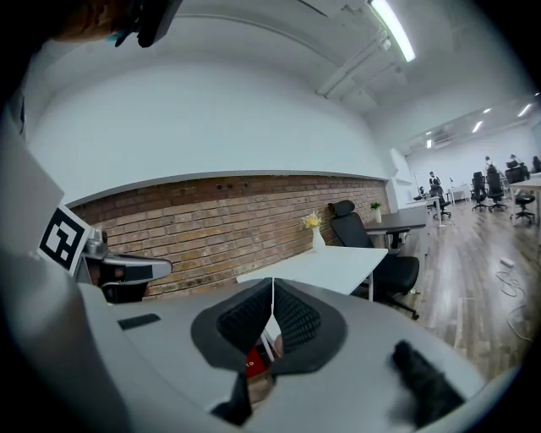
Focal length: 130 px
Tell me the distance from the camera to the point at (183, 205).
71.7 cm.

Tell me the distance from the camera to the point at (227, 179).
86.5 cm.

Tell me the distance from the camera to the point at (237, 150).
78.2 cm.

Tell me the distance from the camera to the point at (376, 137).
214.3 cm.

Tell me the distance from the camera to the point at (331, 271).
59.7 cm.

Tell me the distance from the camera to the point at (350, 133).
159.6 cm.

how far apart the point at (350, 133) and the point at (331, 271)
207.6 cm.

